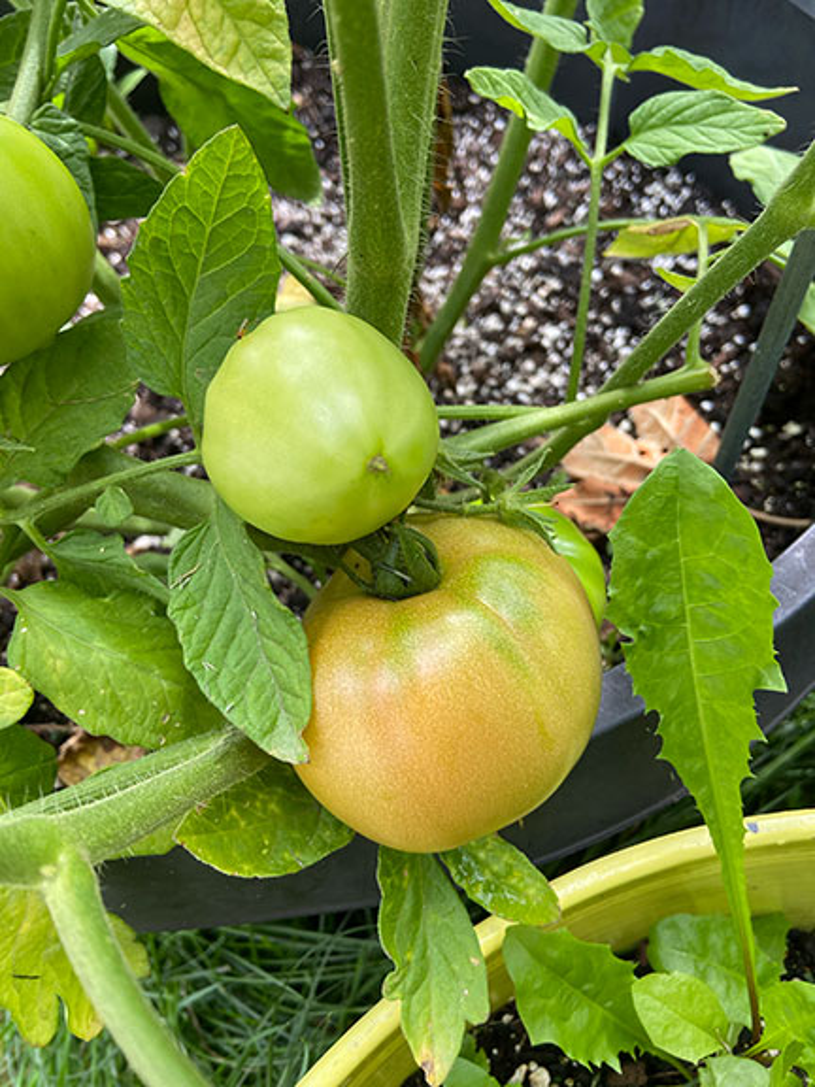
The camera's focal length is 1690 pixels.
est. distance the green leaf at 698,638 to the fuzzy green stem at 593,227: 13.9 cm
the green leaf at 698,638 major axis length: 13.9 cm
the serrated tomato leaf at 199,272 width, estimated: 3.4 cm
the fuzzy green stem at 593,227 tip-to-tip length: 10.4 cm
the ripening tomato at 451,691 breadth: 8.2 cm
the green leaf at 698,638 - width: 3.9 cm
front-most of the fuzzy green stem at 593,227, the ripening tomato at 451,691: The ripening tomato
